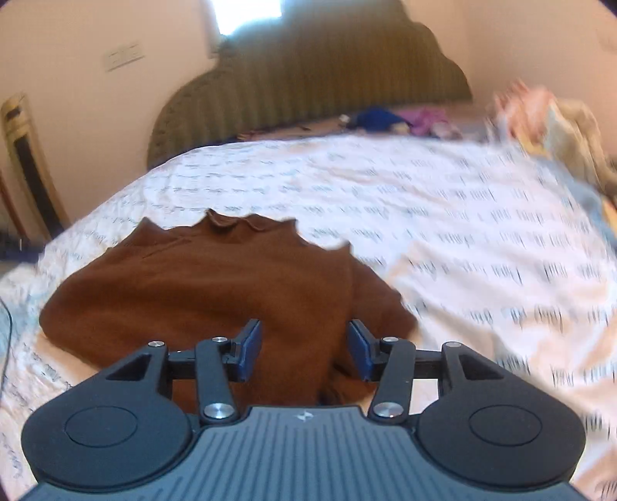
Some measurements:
- the olive ribbed headboard located at 309,81 depth: 115.2 cm
- extra camera distance pixel 331,244 compared to pixel 503,328: 16.1 cm
- more distant of pixel 340,37 / pixel 552,299: pixel 340,37
- distance camera to pixel 388,308: 23.4 cm
- viewer distance to pixel 182,152: 106.4 cm
